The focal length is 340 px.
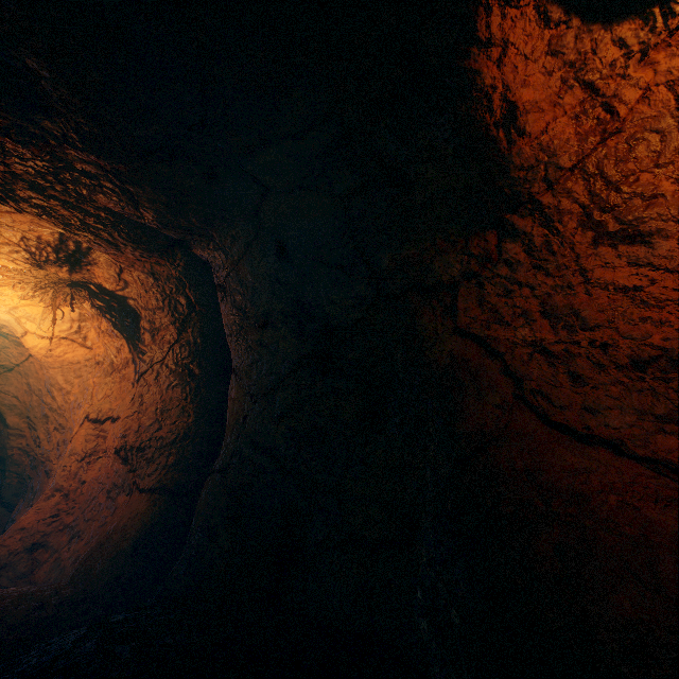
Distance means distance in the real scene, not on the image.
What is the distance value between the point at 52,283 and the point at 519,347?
7.43 m

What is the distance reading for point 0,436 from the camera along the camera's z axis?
8.30 m

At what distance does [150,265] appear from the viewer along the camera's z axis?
5.56 meters

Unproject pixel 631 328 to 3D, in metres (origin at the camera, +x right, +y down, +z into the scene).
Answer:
(2.31, -0.09, 2.69)

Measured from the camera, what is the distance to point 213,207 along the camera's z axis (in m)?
4.55

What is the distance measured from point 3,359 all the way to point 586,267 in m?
10.7

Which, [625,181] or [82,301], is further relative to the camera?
[82,301]

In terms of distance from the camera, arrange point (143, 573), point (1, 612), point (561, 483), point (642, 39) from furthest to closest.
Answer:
point (143, 573)
point (1, 612)
point (642, 39)
point (561, 483)

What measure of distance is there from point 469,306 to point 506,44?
209 centimetres

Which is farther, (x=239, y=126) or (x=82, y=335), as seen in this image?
(x=82, y=335)

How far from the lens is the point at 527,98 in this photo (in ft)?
9.07

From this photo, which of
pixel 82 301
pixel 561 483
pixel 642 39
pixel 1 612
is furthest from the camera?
pixel 82 301

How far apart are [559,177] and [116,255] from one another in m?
5.89

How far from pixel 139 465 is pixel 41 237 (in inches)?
154

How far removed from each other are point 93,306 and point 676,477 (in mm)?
8258

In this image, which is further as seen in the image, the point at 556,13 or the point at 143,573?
the point at 143,573

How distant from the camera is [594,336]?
9.06ft

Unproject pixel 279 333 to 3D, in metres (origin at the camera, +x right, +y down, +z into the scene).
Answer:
(-0.81, -0.08, 4.59)

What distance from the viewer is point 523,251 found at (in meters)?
3.03

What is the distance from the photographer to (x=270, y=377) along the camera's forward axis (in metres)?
4.44

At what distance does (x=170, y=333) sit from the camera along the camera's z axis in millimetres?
5688

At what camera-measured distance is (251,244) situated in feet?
15.7

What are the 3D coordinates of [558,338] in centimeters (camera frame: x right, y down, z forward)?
(186, 0, 288)
